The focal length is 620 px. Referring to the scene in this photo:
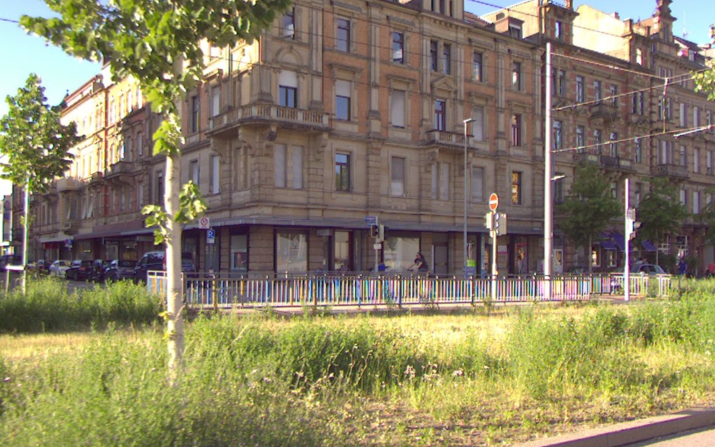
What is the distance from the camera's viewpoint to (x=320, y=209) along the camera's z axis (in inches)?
1384

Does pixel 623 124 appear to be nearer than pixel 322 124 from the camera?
No

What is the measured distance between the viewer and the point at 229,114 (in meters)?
32.9

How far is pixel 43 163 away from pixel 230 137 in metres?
21.1

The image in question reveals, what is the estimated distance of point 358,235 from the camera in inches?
1459

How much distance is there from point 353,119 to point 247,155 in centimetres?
702

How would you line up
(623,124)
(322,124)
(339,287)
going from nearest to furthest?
1. (339,287)
2. (322,124)
3. (623,124)

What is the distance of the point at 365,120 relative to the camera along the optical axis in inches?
1462

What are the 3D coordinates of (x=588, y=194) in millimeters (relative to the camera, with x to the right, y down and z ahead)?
(14586, -1725, 41180)

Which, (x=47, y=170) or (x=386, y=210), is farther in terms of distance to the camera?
(x=386, y=210)

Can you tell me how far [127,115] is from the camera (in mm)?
47559

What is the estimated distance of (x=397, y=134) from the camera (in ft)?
127

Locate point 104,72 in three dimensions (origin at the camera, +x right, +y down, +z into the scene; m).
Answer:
(-2.06, -1.18, 4.92)

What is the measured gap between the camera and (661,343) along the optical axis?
1010cm

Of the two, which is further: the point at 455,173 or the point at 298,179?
the point at 455,173

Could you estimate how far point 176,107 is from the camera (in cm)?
459

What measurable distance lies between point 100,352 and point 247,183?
2708 cm

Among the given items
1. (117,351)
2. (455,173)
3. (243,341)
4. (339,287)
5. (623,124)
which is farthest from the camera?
(623,124)

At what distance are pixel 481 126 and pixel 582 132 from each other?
1129 cm

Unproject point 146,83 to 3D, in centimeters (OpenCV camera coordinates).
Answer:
(-157, -100, 452)

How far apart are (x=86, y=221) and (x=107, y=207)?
5.72 metres

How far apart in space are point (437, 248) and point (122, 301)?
96.3ft

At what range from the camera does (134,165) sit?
46.3m
